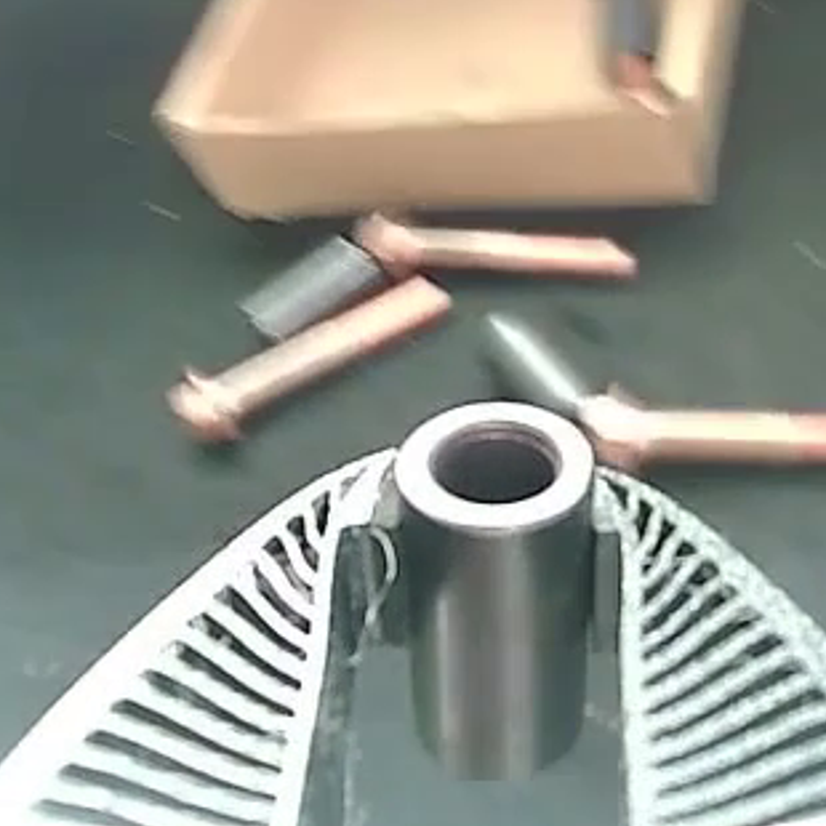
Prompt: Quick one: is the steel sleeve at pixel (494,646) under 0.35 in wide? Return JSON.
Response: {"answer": false}

